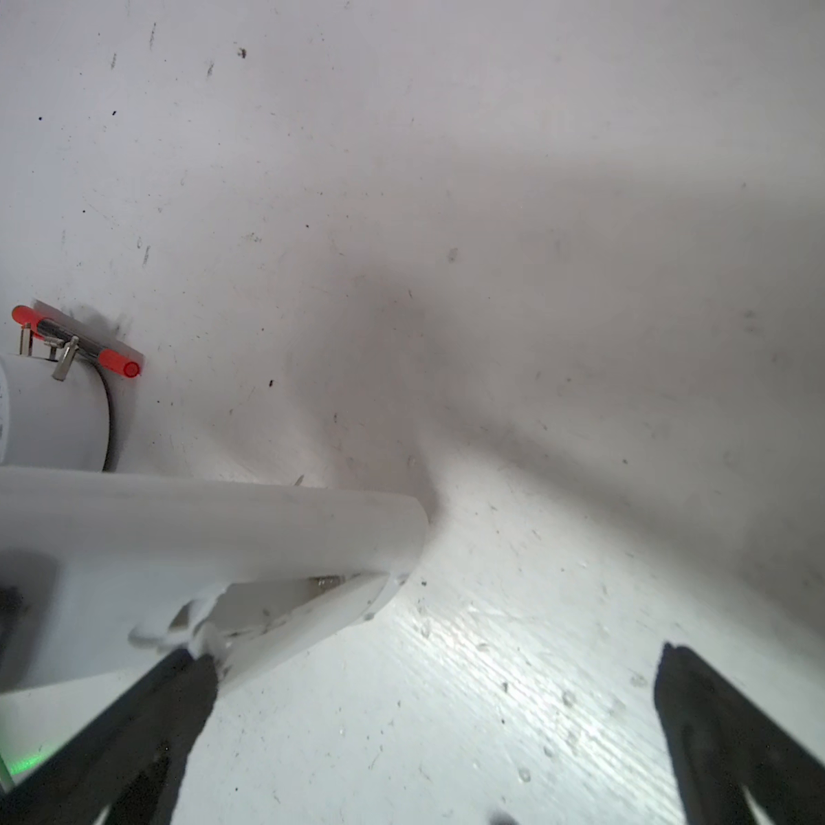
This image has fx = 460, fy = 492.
1. In order to align with the round white alarm clock, should the arm translate left or right?
Left for the round white alarm clock.
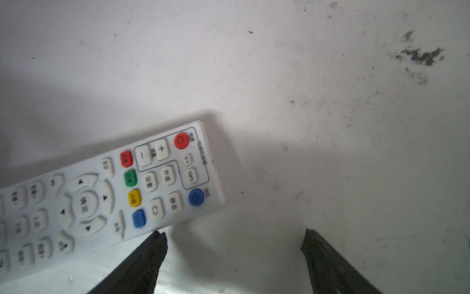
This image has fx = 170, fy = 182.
2. In order to align with the white remote control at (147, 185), should the arm translate left or right?
Left for the white remote control.
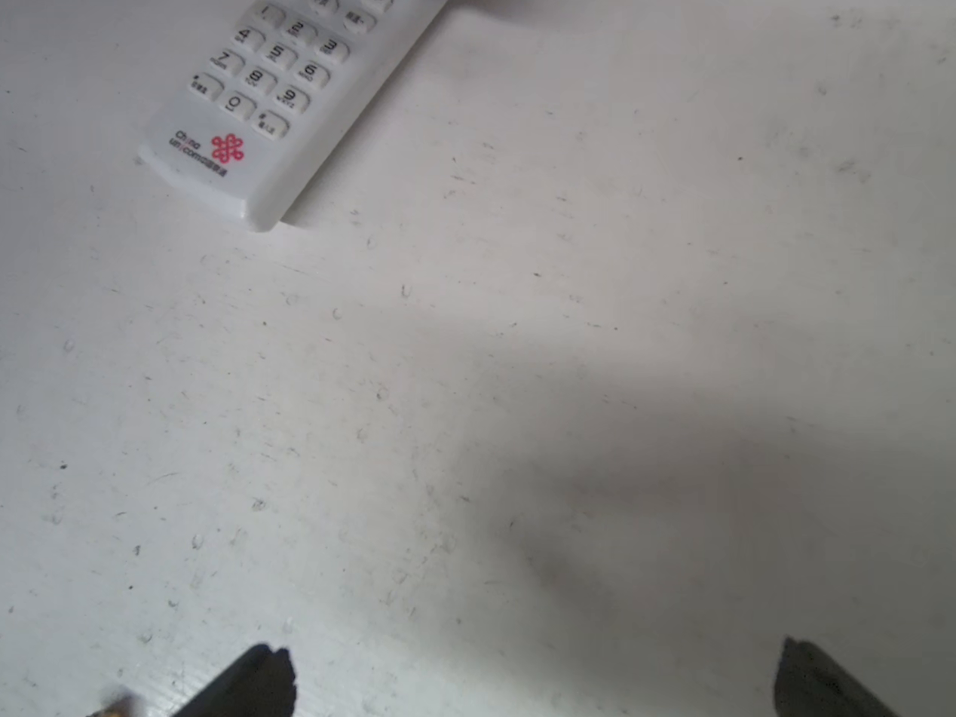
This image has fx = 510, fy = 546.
3. In order to align with the white remote control, should the arm translate left or right?
Left for the white remote control.
